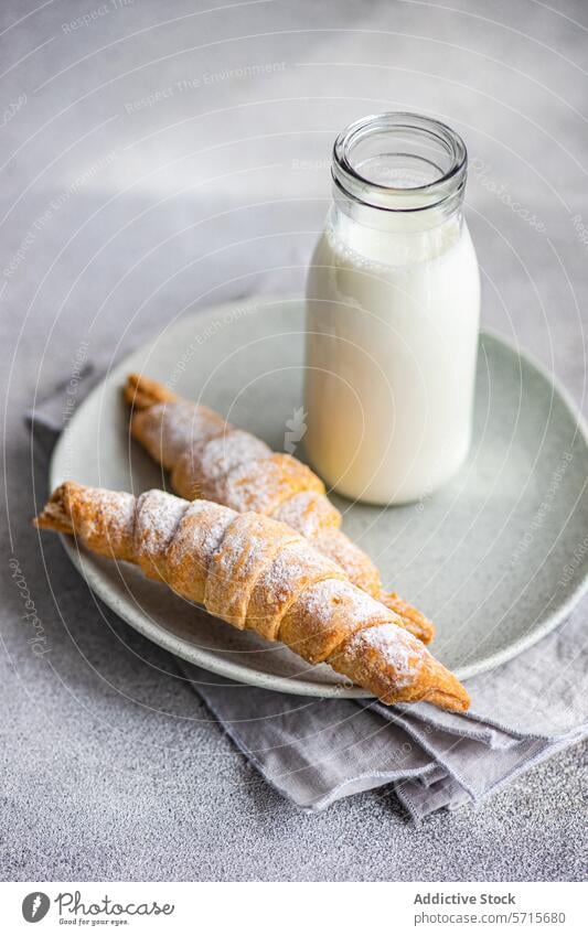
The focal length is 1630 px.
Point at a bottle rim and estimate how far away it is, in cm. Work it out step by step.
Pixel: (421, 141)
Edge pixels: (333, 157), (467, 165)
Size in pixels = √((467 − 333)² + (165 − 157)²) = 134 px
Physical size ≈ 4.6 cm
Distance from the camera = focal length × physical size ÷ size in pixels = 1630 × 4.6 ÷ 134 = 56.0 cm
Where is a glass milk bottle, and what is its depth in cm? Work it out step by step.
Pixel: (394, 312)
Edge pixels: (384, 501), (401, 114)
Size in pixels = √((401 − 384)² + (501 − 114)²) = 387 px
Physical size ≈ 13.7 cm
Distance from the camera = focal length × physical size ÷ size in pixels = 1630 × 13.7 ÷ 387 = 57.7 cm
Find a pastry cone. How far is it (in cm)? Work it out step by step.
Pixel: (256, 584)
Edge pixels: (61, 485), (468, 700)
Size in pixels = √((468 − 61)² + (700 − 485)²) = 460 px
Physical size ≈ 15.3 cm
Distance from the camera = focal length × physical size ÷ size in pixels = 1630 × 15.3 ÷ 460 = 54.2 cm
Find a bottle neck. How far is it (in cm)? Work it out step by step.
Pixel: (399, 178)
Edge pixels: (332, 164), (463, 191)
Size in pixels = √((463 − 332)² + (191 − 164)²) = 134 px
Physical size ≈ 4.6 cm
Distance from the camera = focal length × physical size ÷ size in pixels = 1630 × 4.6 ÷ 134 = 56.0 cm
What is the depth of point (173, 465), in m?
0.612
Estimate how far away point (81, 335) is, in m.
0.725
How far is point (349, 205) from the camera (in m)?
0.562
